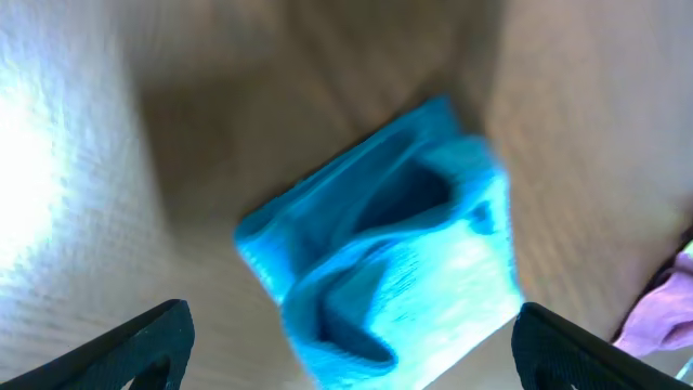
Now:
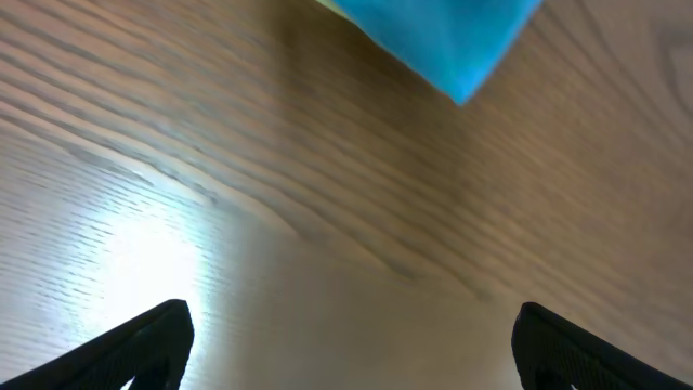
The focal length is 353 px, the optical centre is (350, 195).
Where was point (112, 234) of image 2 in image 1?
out of view
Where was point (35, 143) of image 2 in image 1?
out of view
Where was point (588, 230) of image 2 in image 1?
[576, 163]
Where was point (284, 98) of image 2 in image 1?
out of view
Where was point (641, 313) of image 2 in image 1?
[576, 275]
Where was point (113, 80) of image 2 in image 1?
out of view
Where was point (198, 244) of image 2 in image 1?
out of view
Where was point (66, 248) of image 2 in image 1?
out of view
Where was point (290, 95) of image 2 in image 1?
out of view
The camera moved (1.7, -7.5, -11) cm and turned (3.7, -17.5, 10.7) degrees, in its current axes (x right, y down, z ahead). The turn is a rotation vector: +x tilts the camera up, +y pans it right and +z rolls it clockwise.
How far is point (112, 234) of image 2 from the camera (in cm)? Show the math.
In image 1: out of view, so can't triangulate
Depth by eye ~ 20.7 cm
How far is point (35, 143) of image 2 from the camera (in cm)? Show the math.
In image 1: out of view, so can't triangulate
Depth by eye ~ 18.5 cm
